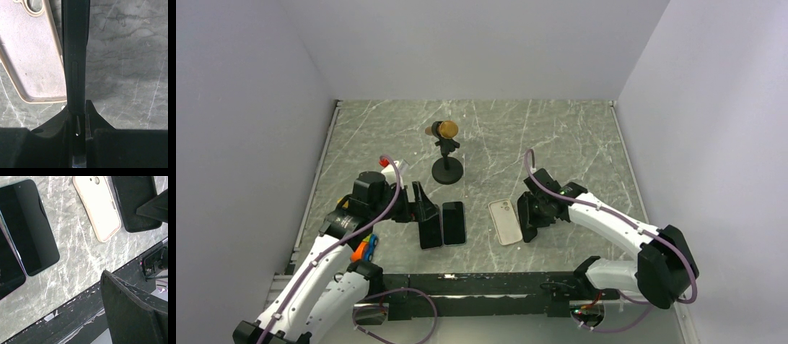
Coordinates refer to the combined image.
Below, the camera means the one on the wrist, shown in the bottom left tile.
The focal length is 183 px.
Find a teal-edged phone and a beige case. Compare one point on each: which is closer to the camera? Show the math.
Teal-edged phone: pixel (26, 227), depth ≈ 28.9 cm
Beige case: pixel (96, 201), depth ≈ 37.7 cm
Comparison: 28.9 < 37.7
Closer: teal-edged phone
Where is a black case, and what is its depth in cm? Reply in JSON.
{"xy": [134, 191], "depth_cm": 36.9}
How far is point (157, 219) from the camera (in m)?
0.353
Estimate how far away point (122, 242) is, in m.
0.436
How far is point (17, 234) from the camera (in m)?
0.280
